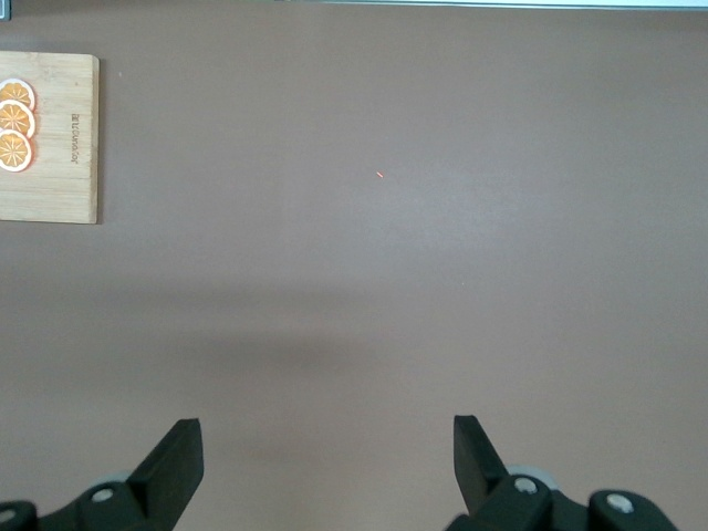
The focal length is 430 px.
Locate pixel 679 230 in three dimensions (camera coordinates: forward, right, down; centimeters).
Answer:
(59.7, 45.5, -5.2)

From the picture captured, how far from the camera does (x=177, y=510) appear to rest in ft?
0.42

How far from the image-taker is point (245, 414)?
635 millimetres

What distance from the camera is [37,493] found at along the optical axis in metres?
0.65

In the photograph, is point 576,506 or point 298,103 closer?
point 576,506

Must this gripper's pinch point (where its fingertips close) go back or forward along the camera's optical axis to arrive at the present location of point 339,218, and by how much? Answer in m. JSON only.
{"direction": "forward", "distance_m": 0.450}

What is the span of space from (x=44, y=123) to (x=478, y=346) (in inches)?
27.38

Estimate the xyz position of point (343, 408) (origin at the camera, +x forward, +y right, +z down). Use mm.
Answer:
(629, -19, 208)

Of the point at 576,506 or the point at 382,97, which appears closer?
the point at 576,506

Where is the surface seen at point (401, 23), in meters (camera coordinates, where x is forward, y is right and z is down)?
(0.594, 0.062, -0.341)

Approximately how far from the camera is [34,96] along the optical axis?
59.9cm

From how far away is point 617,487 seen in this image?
0.62m

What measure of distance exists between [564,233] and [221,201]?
0.49m

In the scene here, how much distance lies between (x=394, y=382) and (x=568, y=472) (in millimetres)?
289

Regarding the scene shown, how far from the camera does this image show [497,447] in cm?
62.5

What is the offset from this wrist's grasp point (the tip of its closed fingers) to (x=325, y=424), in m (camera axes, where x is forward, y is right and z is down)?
(0.468, -0.035, 0.172)

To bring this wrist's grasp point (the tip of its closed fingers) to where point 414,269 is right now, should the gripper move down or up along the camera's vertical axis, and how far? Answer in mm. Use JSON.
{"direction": "up", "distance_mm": 57}

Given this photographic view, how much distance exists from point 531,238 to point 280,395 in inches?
16.87

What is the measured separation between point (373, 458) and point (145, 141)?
22.52 inches

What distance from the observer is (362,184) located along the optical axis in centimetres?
60.9

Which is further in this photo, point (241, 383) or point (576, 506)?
point (241, 383)

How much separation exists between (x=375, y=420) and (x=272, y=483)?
0.603ft

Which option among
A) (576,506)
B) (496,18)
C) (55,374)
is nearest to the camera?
(576,506)

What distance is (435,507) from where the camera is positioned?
0.63m

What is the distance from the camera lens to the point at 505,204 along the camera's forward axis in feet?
1.98

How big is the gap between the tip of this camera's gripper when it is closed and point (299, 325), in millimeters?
467

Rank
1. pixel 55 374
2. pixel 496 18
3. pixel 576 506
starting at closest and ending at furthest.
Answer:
1. pixel 576 506
2. pixel 496 18
3. pixel 55 374
